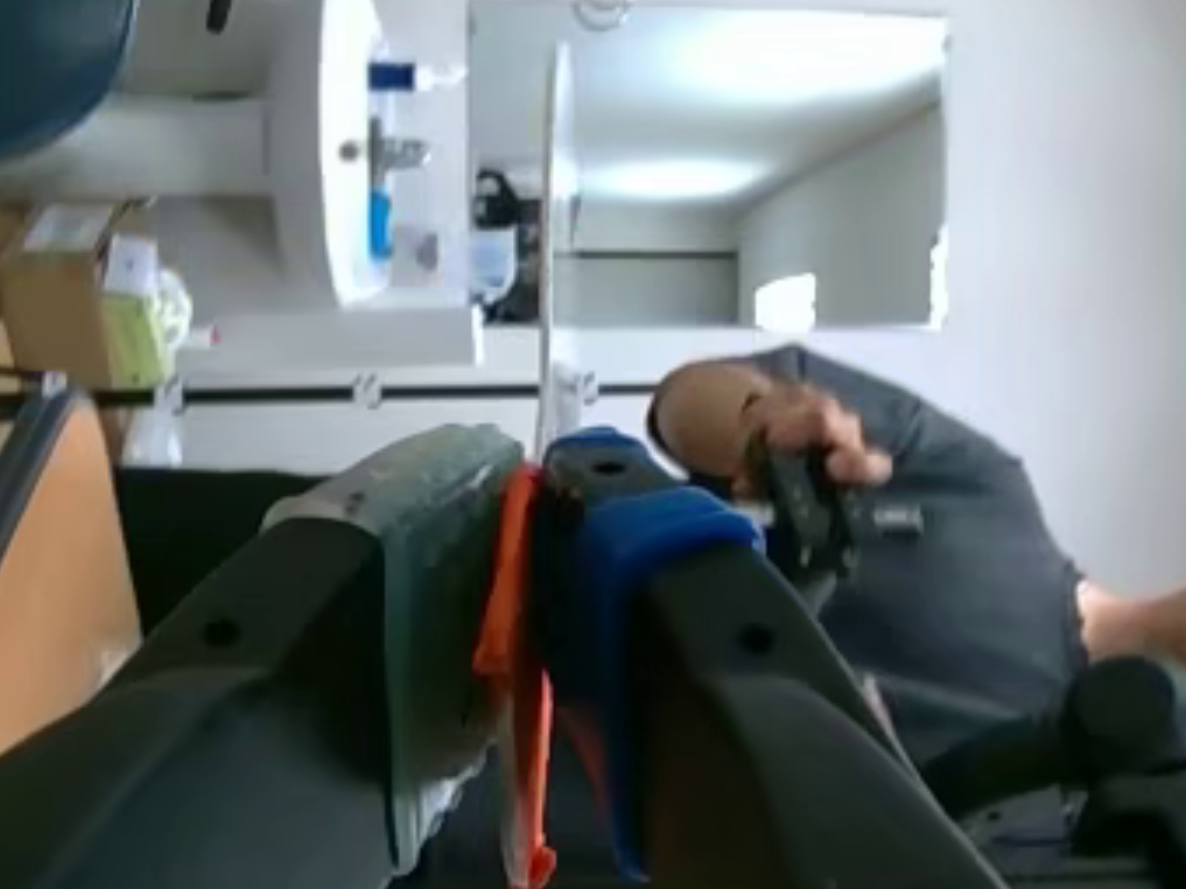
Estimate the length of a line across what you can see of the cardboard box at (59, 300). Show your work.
Actual size ~ 21.2 cm
Edge pixels: (0, 308), (153, 289)
Size in the image = sqrt((153 - 0)**2 + (308 - 289)**2) = 154 px
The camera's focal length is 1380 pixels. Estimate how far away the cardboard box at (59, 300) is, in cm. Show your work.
Distance = focal length * actual size / size in the image = 1380 * 21.2 / 154 = 190.0 cm
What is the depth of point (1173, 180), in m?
2.725
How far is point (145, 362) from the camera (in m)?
1.981
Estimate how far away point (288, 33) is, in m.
2.255
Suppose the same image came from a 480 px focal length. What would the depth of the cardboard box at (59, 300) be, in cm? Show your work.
Distance = focal length * actual size / size in the image = 480 * 21.2 / 154 = 66.1 cm
